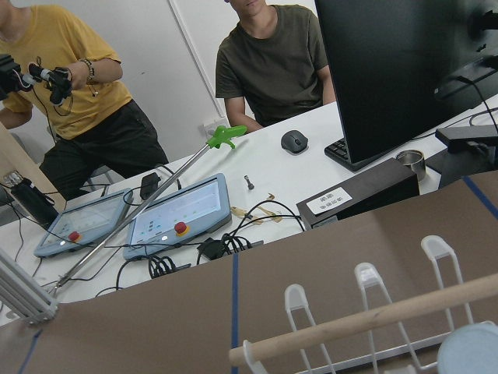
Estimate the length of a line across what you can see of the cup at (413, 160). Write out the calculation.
Actual size: about 6.5 cm
Opposite edges: (404, 151), (425, 172)
Apparent size = sqrt((425 - 404)^2 + (172 - 151)^2) = 30 px
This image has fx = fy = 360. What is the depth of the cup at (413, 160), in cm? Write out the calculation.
Depth = focal length * actual size / apparent size = 360 * 6.5 / 30 = 78.0 cm
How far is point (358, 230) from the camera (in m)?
0.576
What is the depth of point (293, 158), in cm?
102.3
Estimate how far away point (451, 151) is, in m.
0.733
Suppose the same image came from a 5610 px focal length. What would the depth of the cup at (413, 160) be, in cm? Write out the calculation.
Depth = focal length * actual size / apparent size = 5610 * 6.5 / 30 = 1215.5 cm
